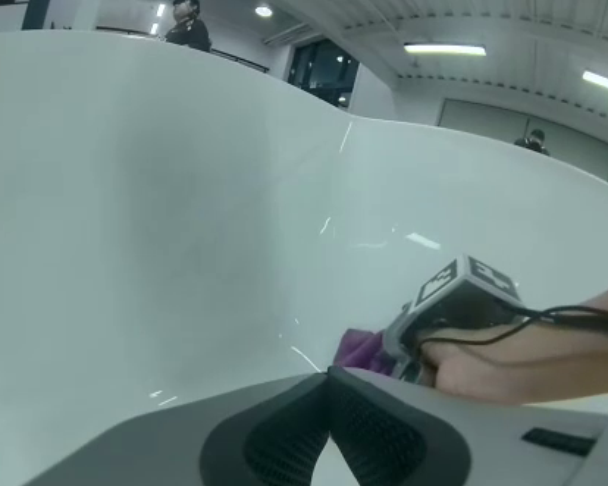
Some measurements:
**Question:** Tell me the distance from the viewpoint to pixel [460, 160]. A rough figure will do. Reply in plain English.
**Answer:** 30 centimetres or so.

**Question:** Of pixel [433, 228] and pixel [132, 291], which one is farther from the camera? Reply in plain English.
**Answer:** I think pixel [433, 228].

**Question:** Which has the larger depth value, pixel [300, 129] or pixel [457, 113]? Reply in plain English.
**Answer:** Pixel [457, 113] is the farther one.

**Question:** I'd like the distance from the camera to pixel [218, 87]. A rough figure will do. Reply in plain English.
**Answer:** Its depth is about 26 centimetres.

**Question:** Pixel [433, 228] and pixel [132, 291]: distance? A rough figure will do. Reply in plain English.
**Answer:** Best guess: 44 centimetres.

**Question:** How far away from the viewer does pixel [190, 243] sit? A rough figure will do. Reply in plain English.
**Answer:** I'd say 28 centimetres.

**Question:** Please compute the straight-line distance between pixel [457, 113] and pixel [190, 243]. A rough figure will do. Reply in plain English.
**Answer:** 487 centimetres

